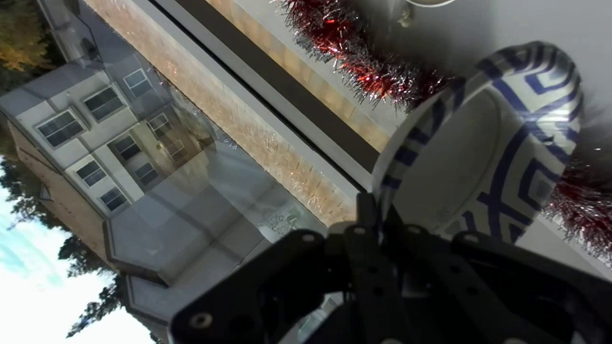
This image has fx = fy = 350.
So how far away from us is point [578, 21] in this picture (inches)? 12.6 inches
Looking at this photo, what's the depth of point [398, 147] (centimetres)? 13.6 centimetres
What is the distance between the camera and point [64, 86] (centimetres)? 414.8 centimetres
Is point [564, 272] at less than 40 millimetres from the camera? no
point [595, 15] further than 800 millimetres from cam no
